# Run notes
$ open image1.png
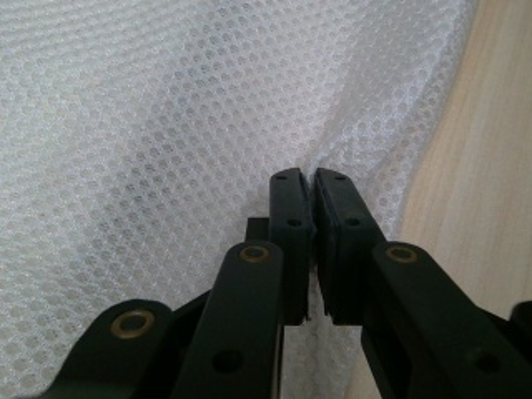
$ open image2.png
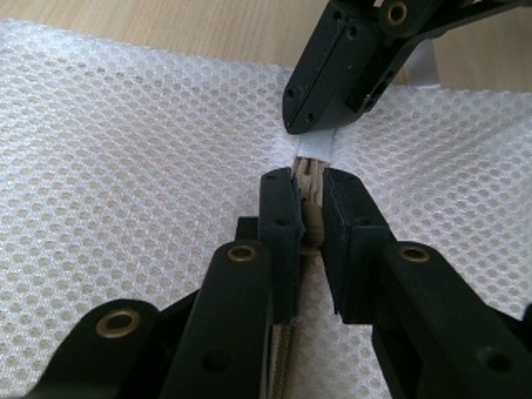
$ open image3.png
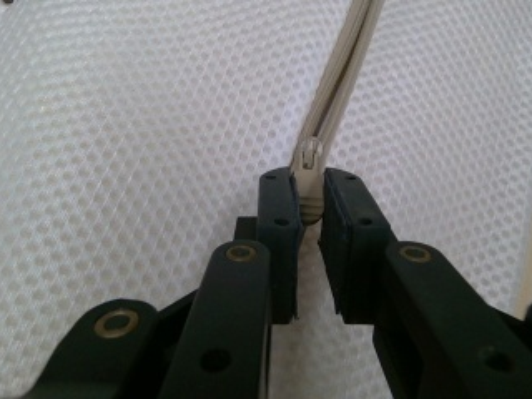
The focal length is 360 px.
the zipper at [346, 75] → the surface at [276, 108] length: 3 cm
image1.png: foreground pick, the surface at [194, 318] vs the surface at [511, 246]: the surface at [194, 318]
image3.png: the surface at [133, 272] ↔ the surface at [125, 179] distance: 3 cm
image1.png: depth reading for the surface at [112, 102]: 12 cm
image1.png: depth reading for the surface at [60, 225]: 11 cm
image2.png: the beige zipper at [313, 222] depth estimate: 10 cm
